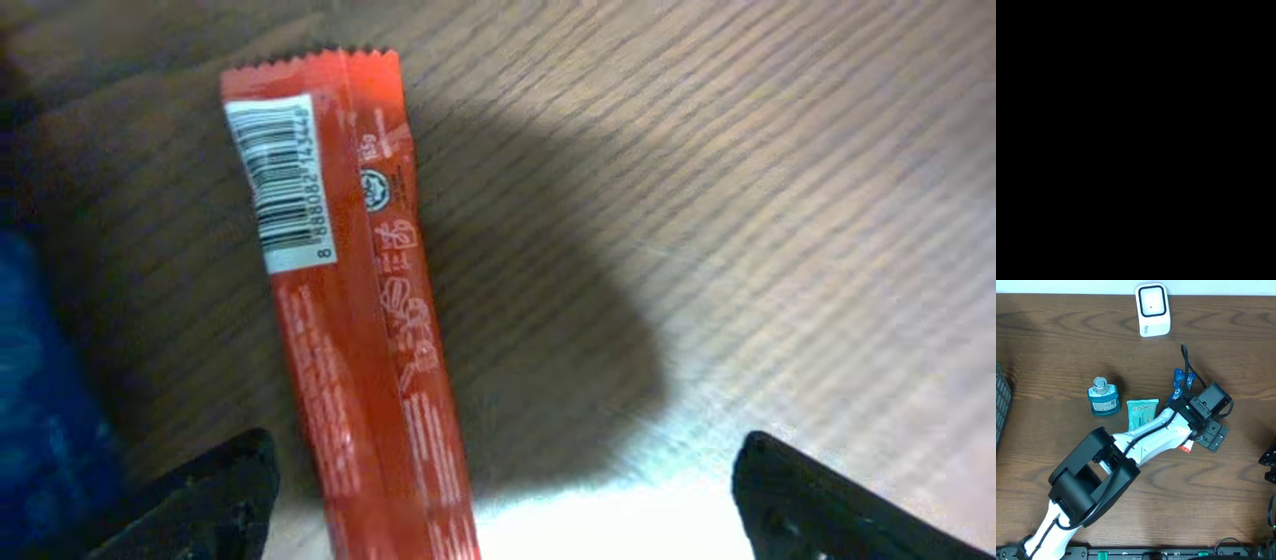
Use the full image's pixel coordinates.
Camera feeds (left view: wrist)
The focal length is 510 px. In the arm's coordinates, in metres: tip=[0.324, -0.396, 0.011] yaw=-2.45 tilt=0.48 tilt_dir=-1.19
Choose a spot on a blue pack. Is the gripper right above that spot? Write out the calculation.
Blue pack: at (47, 390)
Spot straight below the gripper: (487, 434)
Offset right in the image ≈ -0.080 m
Offset up in the image ≈ 0.013 m
Image right, in the arm's axes = (cos(yaw), sin(yaw)) = (cos(-2.45), sin(-2.45)) = (-0.770, -0.638)
Image up, in the arm's axes = (-sin(yaw), cos(yaw)) = (0.638, -0.770)
Move = offset right × image right + offset up × image up = -0.080 × (-0.770, -0.638) + 0.013 × (0.638, -0.770) = (0.070, 0.041) m
New position = tip + move = (0.324, -0.396) + (0.070, 0.041) = (0.394, -0.355) m
Distance to move = √(0.070² + 0.041²) = 0.081 m
Lined up (within 0.02 m)? 0.081 ≥ 0.02, so no
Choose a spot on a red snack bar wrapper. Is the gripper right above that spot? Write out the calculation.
Red snack bar wrapper: at (375, 342)
Spot straight below the gripper: (487, 434)
Offset right in the image ≈ -0.023 m
Offset up in the image ≈ 0.022 m
Image right, in the arm's axes = (cos(yaw), sin(yaw)) = (cos(-2.45), sin(-2.45)) = (-0.770, -0.638)
Image up, in the arm's axes = (-sin(yaw), cos(yaw)) = (0.638, -0.770)
Move = offset right × image right + offset up × image up = -0.023 × (-0.770, -0.638) + 0.022 × (0.638, -0.770) = (0.032, -0.002) m
New position = tip + move = (0.324, -0.396) + (0.032, -0.002) = (0.356, -0.398) m
Distance to move = √(0.032² + (-0.002)²) = 0.032 m
Lined up (within 0.02 m)? 0.032 ≥ 0.02, so no
